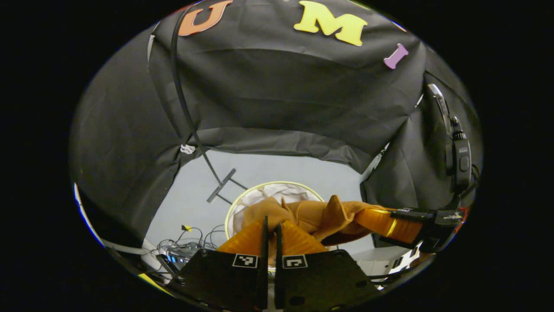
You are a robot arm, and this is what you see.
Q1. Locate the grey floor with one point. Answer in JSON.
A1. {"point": [277, 169]}

